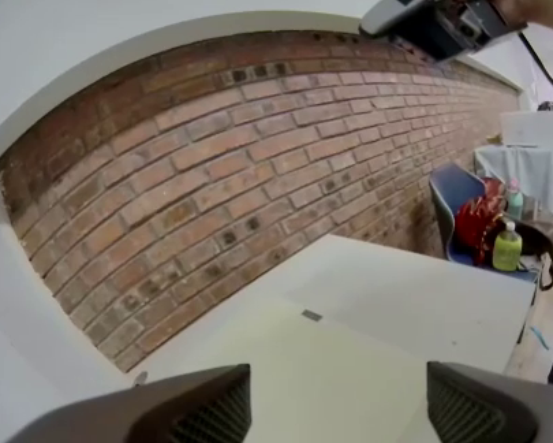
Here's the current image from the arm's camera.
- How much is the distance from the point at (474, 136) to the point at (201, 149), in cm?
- About 184 centimeters.
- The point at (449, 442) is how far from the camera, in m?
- About 0.03 meters from the camera.
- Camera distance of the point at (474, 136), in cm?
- Its depth is about 112 centimeters.
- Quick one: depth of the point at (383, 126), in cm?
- It's 78 centimeters away.
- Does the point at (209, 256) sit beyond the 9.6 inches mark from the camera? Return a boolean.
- True
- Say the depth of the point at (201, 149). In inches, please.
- The point at (201, 149) sits about 22 inches away.
